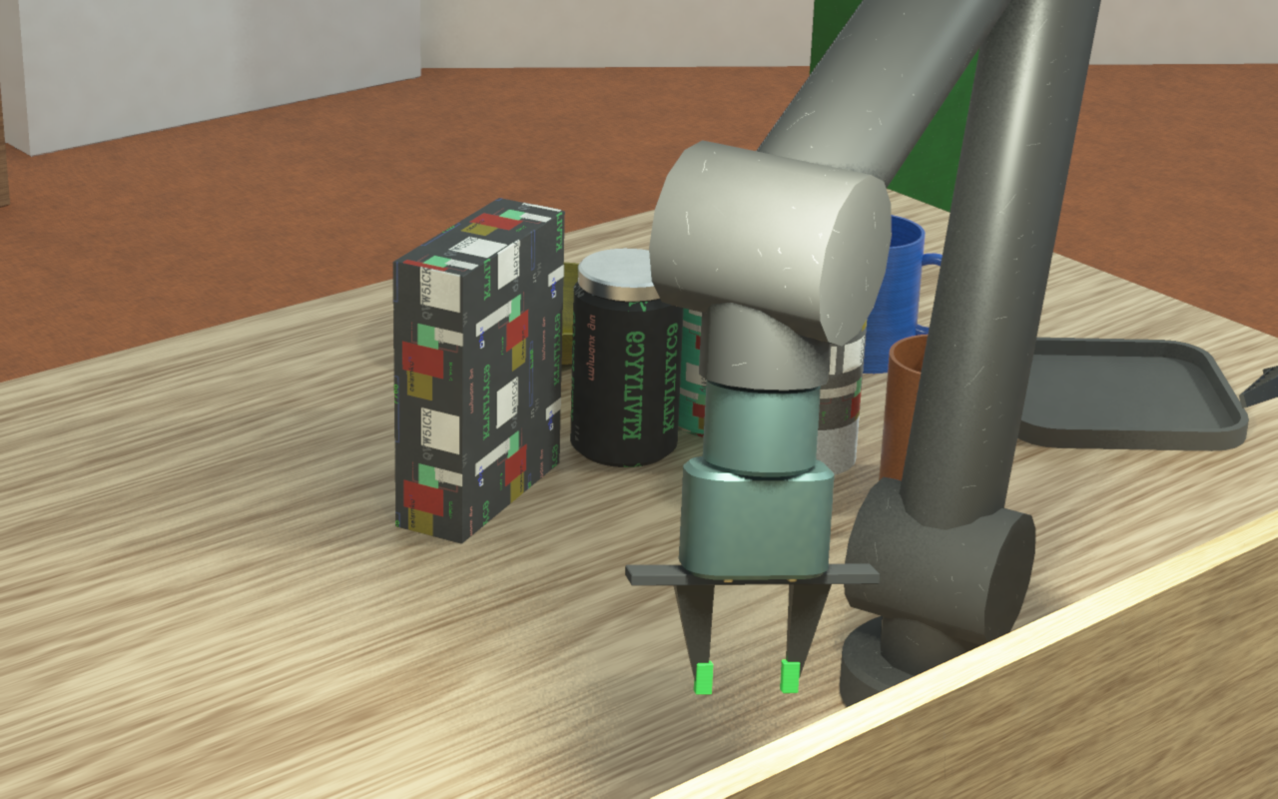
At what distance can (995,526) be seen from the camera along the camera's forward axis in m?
1.468

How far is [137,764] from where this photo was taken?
4.772ft

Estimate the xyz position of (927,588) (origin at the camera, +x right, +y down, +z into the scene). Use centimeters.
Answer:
(17.8, 11.7, 147.2)

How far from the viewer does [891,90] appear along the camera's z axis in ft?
4.060

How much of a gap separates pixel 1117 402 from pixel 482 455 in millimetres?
574

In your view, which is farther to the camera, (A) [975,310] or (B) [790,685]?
(A) [975,310]

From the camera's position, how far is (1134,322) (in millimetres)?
2153

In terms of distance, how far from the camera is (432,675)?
156.0 centimetres

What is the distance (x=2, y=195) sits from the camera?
4.152 meters

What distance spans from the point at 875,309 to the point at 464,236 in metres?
0.440

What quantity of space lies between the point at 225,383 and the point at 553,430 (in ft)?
1.024

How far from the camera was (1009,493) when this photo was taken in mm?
1829

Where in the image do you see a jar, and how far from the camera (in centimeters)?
(624, 363), 180.5 centimeters

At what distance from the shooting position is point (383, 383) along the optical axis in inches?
77.88

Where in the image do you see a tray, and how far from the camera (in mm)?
(1129, 397), 1994 mm

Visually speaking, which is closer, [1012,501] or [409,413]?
[409,413]

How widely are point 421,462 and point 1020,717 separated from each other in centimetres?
62.0

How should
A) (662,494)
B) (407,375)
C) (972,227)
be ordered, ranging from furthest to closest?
(662,494), (407,375), (972,227)

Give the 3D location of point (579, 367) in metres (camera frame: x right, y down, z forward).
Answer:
(-0.046, -0.025, 1.829)
